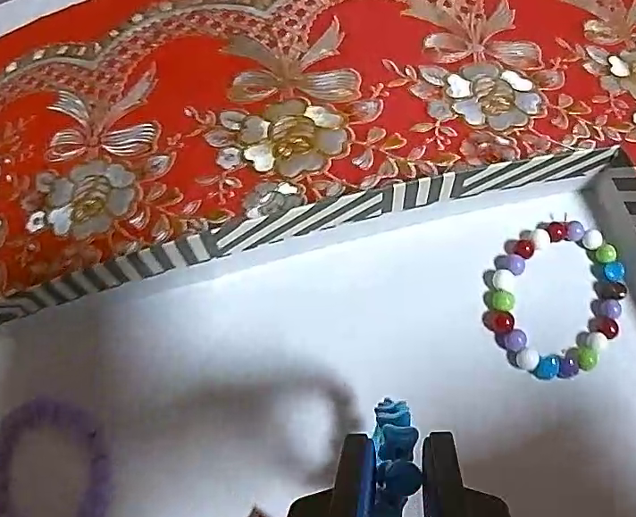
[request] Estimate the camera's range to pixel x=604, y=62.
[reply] Approximately 28.3 centimeters
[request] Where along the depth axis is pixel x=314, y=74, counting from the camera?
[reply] Approximately 28.4 centimeters
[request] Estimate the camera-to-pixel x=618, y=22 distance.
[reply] Approximately 29.7 centimeters
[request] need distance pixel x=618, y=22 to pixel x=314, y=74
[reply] Approximately 20.3 centimeters
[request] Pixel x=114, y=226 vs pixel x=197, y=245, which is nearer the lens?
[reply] Pixel x=197, y=245
